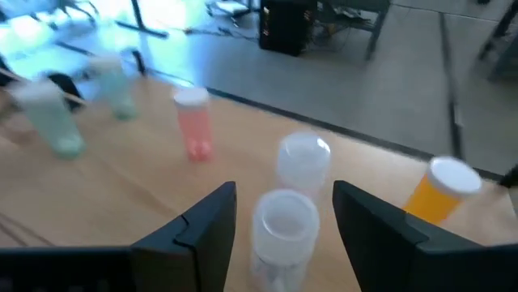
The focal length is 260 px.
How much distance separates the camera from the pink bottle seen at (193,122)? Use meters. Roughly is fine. approximately 0.20 m
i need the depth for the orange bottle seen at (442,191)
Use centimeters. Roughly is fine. approximately 14 cm
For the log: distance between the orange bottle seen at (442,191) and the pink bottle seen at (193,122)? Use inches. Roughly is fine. approximately 7 in
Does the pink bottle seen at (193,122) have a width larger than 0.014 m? yes
